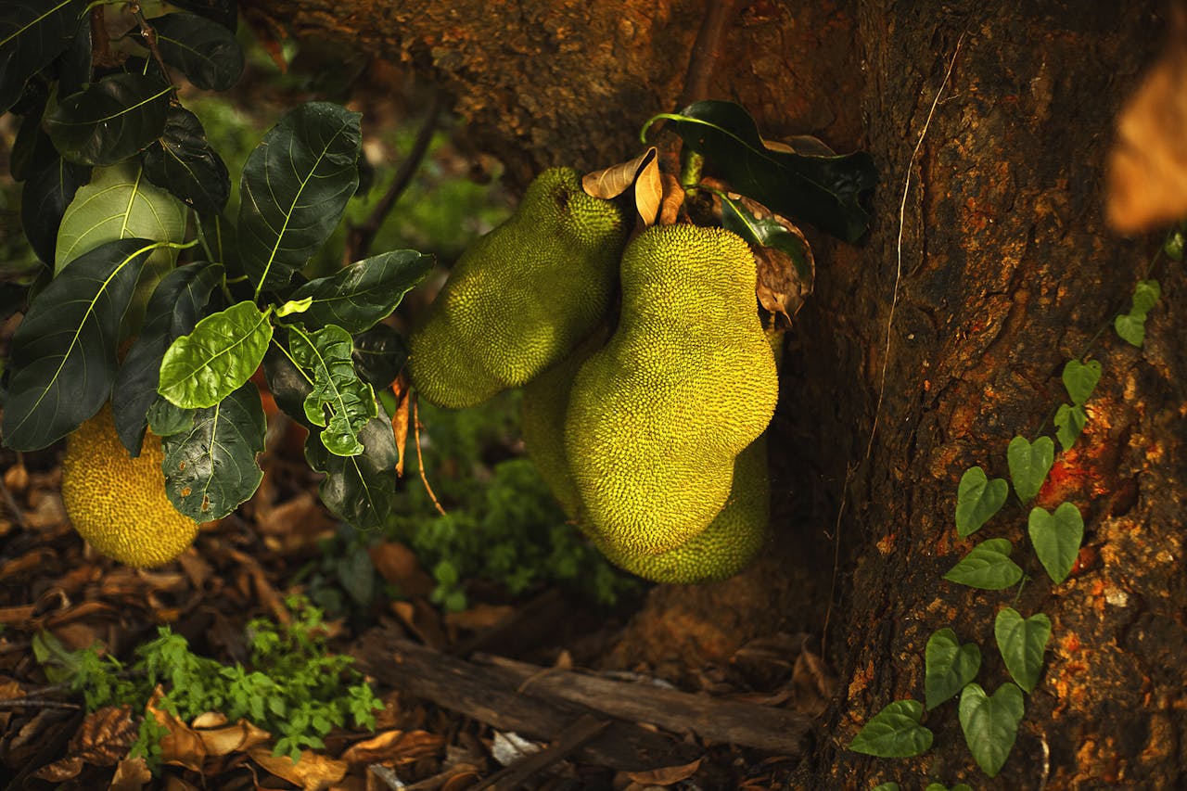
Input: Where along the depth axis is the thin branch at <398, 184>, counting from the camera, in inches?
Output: The thin branch at <398, 184> is at a depth of 76.7 in.
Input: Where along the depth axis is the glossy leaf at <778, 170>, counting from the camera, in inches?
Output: The glossy leaf at <778, 170> is at a depth of 57.8 in.
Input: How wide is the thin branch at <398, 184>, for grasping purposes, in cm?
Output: The width of the thin branch at <398, 184> is 2.0 cm.
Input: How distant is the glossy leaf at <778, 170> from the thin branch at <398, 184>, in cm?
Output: The segment joining the thin branch at <398, 184> and the glossy leaf at <778, 170> has a length of 64.7 cm.
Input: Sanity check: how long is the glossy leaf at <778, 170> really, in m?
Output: A ruler laid along the glossy leaf at <778, 170> would read about 0.225 m.
